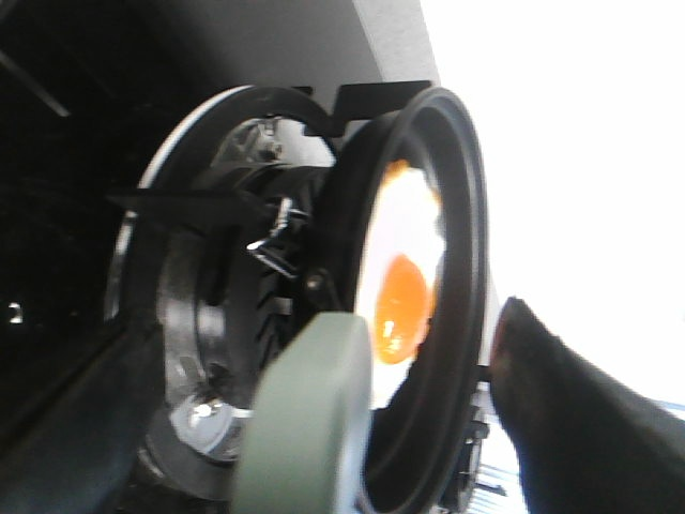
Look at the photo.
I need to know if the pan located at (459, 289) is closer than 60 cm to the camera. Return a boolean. True
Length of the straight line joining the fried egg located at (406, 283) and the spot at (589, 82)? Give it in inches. 12.0 in
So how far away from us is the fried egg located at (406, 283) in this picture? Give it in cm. 21.9 cm
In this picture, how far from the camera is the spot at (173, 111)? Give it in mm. 198 mm
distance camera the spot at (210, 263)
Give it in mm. 192 mm
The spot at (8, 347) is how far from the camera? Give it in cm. 15.2 cm
